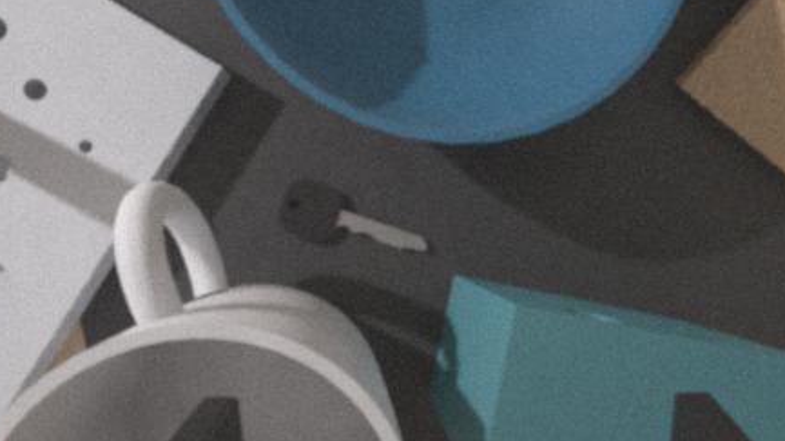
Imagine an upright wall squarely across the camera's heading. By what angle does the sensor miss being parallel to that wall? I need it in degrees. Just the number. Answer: 86
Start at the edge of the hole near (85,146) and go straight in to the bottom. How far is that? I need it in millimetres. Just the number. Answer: 5
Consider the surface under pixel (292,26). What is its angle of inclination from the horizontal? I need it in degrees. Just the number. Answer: 47
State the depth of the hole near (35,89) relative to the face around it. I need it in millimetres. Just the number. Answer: 10
